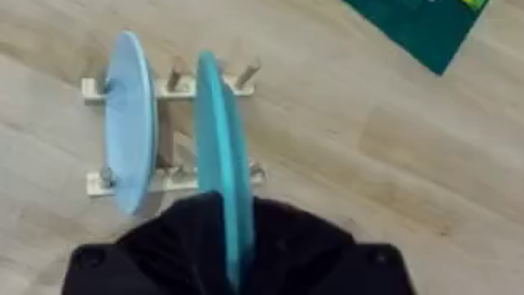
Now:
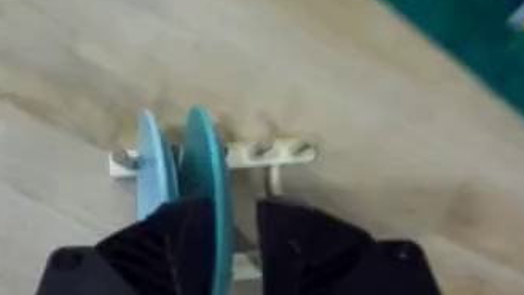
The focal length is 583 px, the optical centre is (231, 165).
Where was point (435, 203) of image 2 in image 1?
[352, 126]
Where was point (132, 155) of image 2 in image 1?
[105, 82]
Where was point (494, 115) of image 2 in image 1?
[392, 56]
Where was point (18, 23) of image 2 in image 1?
out of view
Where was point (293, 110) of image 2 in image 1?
[235, 53]
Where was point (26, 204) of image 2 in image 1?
[10, 134]
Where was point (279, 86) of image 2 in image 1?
[222, 34]
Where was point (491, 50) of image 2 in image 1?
[386, 5]
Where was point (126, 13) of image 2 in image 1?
out of view
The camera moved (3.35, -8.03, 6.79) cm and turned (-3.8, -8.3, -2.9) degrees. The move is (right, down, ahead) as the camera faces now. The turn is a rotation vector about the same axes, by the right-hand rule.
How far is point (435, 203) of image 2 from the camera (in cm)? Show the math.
Match in image 1: (352, 126)
Lens distortion: small
Without the rotation = (352, 126) rotated by (3.8, 8.3, 2.9) degrees = (448, 93)
Disparity in y = 93 − 203 = -110 px
Pixels from centre = 93 − 165 = -72 px
Depth = (focal length × move down − pixels from centre × move ahead) / disparity = (583 × (-8.03) − (-72) × 6.79) / (-110) = (-4681.49 − (-488.88)) / (-110) = -4192.61 / (-110) = 38.1 cm
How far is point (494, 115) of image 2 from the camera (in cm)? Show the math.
Match in image 1: (392, 56)
Lens distortion: small
Without the rotation = (392, 56) rotated by (3.8, 8.3, 2.9) degrees = (497, 19)
Disparity in y = 19 − 115 = -96 px
Pixels from centre = 19 − 165 = -146 px
Depth = (focal length × move down − pixels from centre × move ahead) / disparity = (583 × (-8.03) − (-146) × 6.79) / (-96) = (-4681.49 − (-991.34)) / (-96) = -3690.15 / (-96) = 38.4 cm
